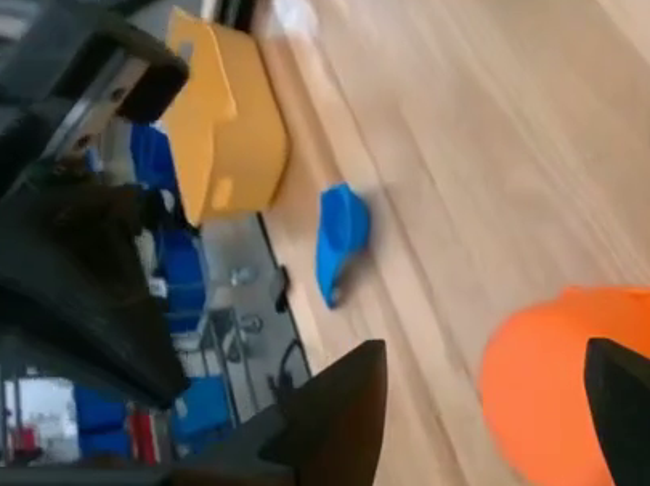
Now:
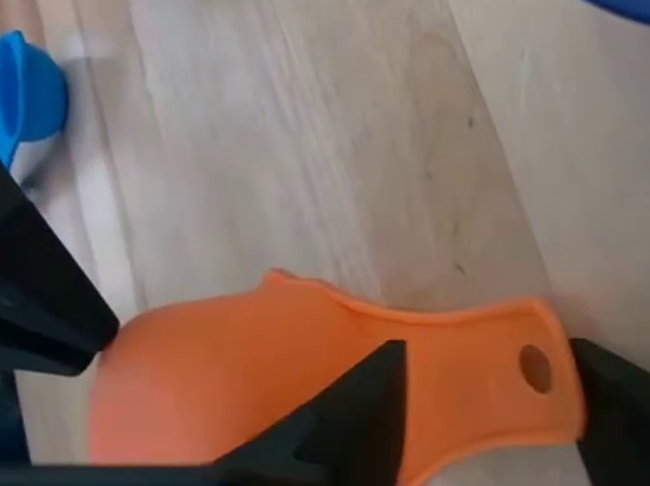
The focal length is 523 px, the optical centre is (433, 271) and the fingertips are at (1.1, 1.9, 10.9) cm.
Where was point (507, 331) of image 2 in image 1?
out of view
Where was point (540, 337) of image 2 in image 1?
out of view
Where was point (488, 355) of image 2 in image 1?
out of view
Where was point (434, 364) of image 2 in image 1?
out of view
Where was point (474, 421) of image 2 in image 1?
out of view
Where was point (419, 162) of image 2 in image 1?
out of view
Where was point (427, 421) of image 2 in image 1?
out of view
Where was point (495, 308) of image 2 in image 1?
out of view
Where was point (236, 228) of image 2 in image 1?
[529, 270]
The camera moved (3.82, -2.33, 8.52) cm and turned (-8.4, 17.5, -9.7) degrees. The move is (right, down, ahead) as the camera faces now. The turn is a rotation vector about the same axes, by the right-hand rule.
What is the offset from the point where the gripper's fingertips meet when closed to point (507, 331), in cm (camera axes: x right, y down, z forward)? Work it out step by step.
In image 1: out of view, so can't triangulate
Estimated depth ~ 10.7 cm
Right of the camera = (x - centre x) * depth / focal length = (507 - 433) * 10.7 / 523 = 1.5 cm
Down from the camera = (y - centre y) * depth / focal length = (331 - 271) * 10.7 / 523 = 1.2 cm
Offset = (right, down, depth) - fingertips = (1.5, 1.2, 10.7) - (1.1, 1.9, 10.9) = (0.4, -0.7, -0.2) cm
Between the fingers? yes
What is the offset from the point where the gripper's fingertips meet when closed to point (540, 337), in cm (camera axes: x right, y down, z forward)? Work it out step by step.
In image 1: out of view, so can't triangulate
Estimated depth ~ 10.4 cm
Right of the camera = (x - centre x) * depth / focal length = (540 - 433) * 10.4 / 523 = 2.1 cm
Down from the camera = (y - centre y) * depth / focal length = (337 - 271) * 10.4 / 523 = 1.3 cm
Offset = (right, down, depth) - fingertips = (2.1, 1.3, 10.4) - (1.1, 1.9, 10.9) = (1.0, -0.6, -0.5) cm
Between the fingers? yes
